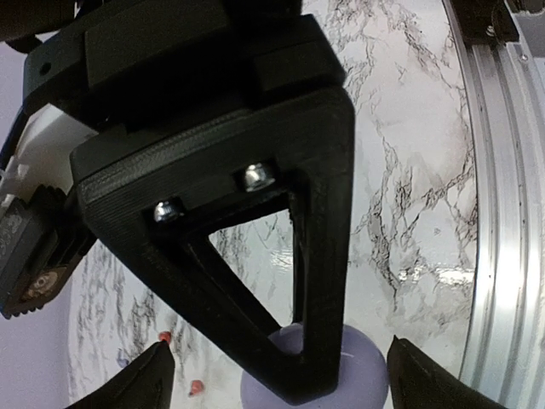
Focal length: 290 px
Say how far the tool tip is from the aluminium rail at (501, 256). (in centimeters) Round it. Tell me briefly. Right now, the aluminium rail at (501, 256) is 21 cm from the gripper tips.
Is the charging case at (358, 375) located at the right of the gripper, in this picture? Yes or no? yes
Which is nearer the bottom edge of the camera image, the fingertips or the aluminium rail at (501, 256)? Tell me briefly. The fingertips are nearer the bottom of the camera image than the aluminium rail at (501, 256).
